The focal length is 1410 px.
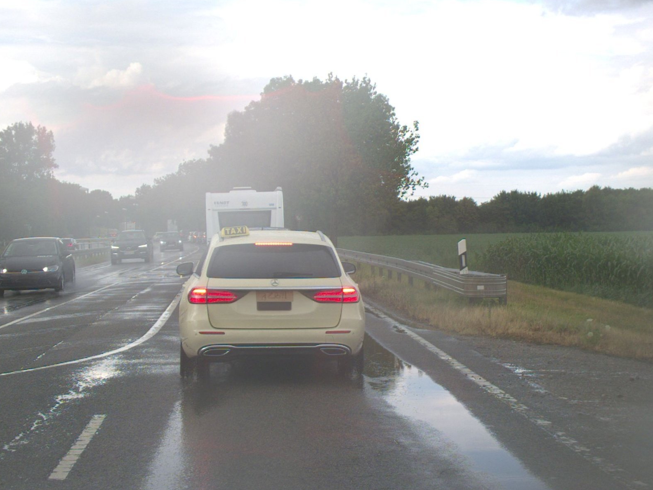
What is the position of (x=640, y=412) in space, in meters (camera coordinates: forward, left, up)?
(11.81, -2.61, -1.38)

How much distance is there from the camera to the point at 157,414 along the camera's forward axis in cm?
1142

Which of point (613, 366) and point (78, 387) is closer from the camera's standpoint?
point (78, 387)

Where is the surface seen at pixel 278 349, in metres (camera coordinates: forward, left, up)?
(13.11, 0.44, -0.96)

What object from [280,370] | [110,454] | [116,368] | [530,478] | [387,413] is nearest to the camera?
[530,478]

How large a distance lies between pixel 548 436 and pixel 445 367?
16.3 feet

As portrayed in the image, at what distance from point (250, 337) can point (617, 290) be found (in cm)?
2878

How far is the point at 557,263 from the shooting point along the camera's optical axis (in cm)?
5068

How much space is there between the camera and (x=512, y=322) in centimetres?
1973

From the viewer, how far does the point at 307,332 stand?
13117 mm

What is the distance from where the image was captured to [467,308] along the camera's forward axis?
72.9 ft

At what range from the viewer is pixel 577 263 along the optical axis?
47.2 m

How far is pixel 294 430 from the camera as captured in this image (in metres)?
10.6

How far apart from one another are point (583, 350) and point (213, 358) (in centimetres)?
598

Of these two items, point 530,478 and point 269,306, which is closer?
point 530,478

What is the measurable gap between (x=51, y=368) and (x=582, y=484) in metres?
8.38

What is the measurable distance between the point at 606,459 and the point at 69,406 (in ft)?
16.1

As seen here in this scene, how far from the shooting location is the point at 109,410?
1169cm

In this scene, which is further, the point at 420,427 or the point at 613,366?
the point at 613,366

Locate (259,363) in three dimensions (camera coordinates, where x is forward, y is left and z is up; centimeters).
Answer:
(1328, 63, -111)

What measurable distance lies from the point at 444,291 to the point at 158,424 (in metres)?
16.5

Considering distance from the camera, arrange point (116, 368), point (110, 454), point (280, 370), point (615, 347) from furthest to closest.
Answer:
point (615, 347)
point (116, 368)
point (280, 370)
point (110, 454)

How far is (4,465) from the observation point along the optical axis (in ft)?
29.4
